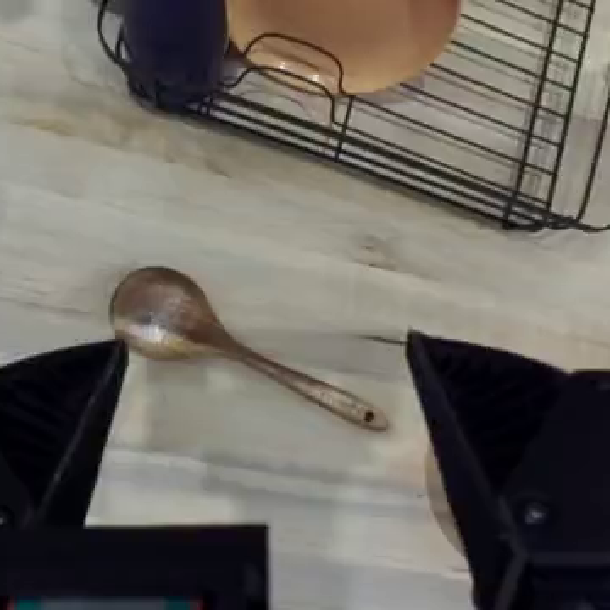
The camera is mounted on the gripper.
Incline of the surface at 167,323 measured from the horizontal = 2°
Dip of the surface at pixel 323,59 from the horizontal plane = 57°
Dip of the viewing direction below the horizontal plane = 75°
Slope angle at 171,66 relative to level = 86°
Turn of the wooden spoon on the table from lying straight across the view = 27°
